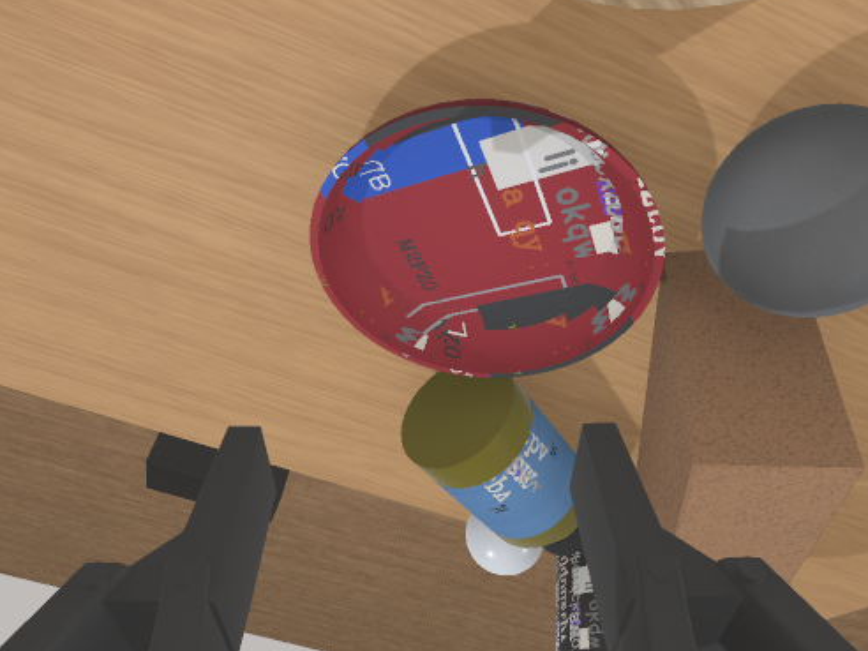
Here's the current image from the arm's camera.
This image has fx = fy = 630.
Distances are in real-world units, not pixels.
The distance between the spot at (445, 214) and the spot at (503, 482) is 4 inches.
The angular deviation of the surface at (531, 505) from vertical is 60 degrees.
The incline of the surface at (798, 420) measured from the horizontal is 90 degrees.
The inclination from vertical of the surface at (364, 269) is 44 degrees.
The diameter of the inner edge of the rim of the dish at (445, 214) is 4 inches.
